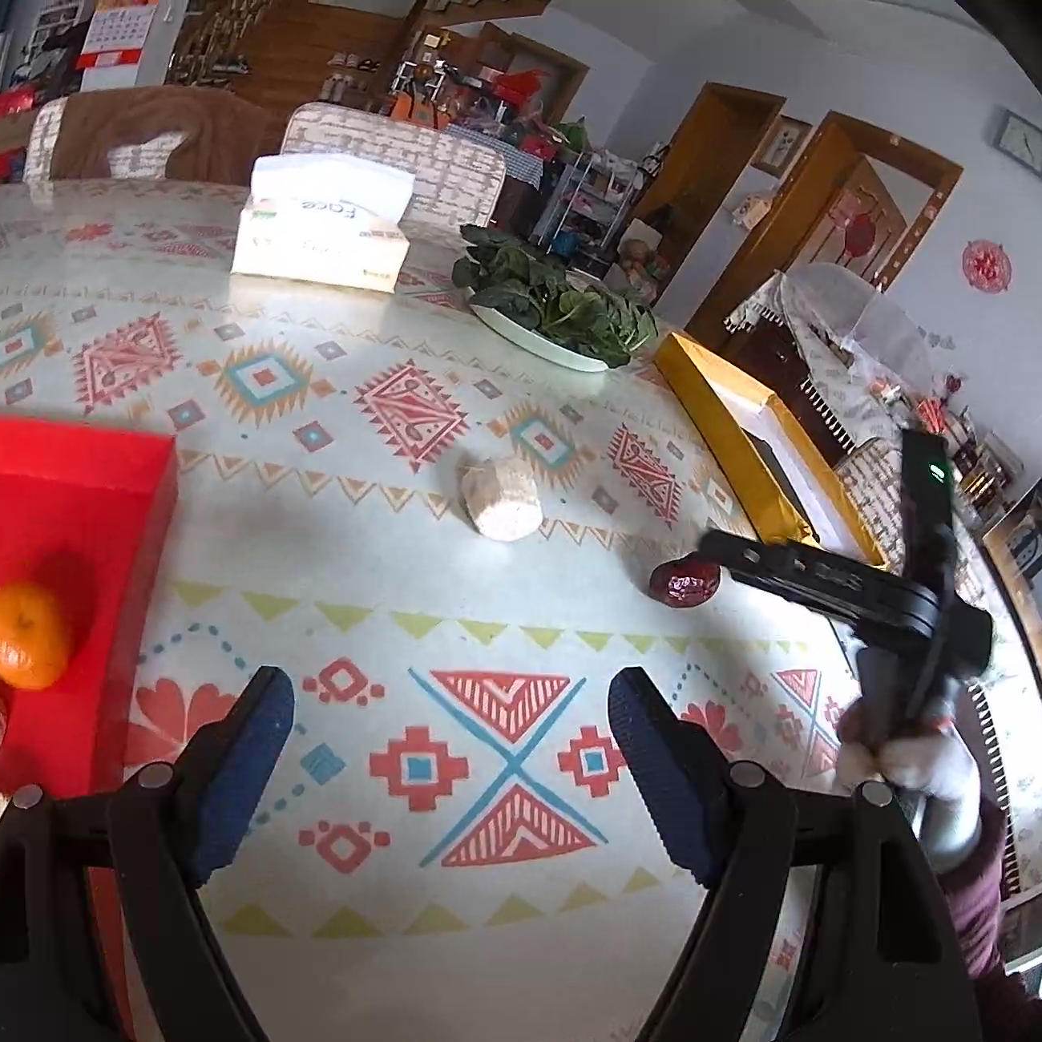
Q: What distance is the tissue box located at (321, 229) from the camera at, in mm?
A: 315 mm, roughly.
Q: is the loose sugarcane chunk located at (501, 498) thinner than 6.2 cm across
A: Yes.
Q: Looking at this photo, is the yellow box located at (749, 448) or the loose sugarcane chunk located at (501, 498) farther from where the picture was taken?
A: the yellow box
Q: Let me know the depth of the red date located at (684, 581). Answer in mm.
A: The depth is 253 mm.
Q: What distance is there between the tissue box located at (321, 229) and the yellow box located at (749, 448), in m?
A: ~0.410 m
